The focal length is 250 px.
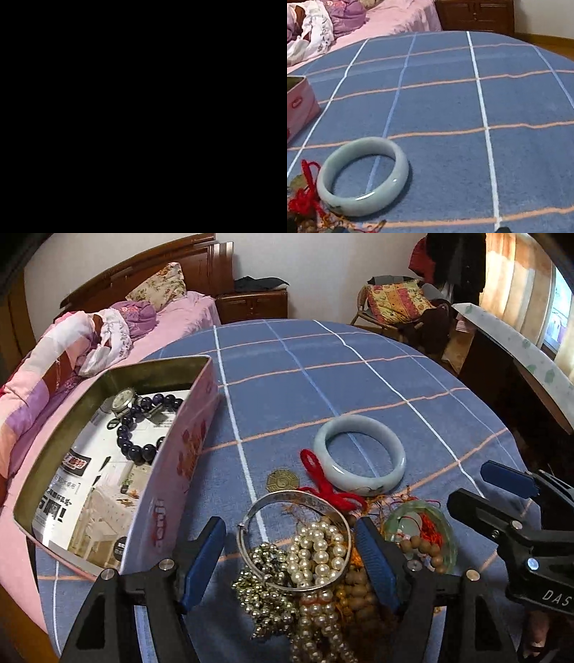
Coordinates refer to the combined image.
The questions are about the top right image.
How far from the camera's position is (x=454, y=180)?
0.559 ft

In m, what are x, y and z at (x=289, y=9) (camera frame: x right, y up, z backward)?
(-0.670, 0.568, -1.021)

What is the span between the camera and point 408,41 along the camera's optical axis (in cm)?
41.2

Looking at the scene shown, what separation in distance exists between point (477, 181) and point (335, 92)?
0.231 meters

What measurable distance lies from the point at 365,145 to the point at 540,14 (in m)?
2.047

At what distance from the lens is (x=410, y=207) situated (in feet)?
0.514

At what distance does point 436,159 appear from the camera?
0.626 feet

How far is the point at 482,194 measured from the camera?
0.156 meters

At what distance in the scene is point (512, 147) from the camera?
0.186 metres

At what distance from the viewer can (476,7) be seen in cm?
156.0

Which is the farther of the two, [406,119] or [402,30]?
[402,30]

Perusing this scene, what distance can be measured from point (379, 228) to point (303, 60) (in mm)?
1028

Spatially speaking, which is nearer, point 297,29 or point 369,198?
point 369,198

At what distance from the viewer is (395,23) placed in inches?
48.16

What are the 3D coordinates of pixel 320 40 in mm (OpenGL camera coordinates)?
(-473, 355, -1005)

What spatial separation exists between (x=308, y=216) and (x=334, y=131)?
110 mm

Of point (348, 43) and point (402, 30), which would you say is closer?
point (348, 43)
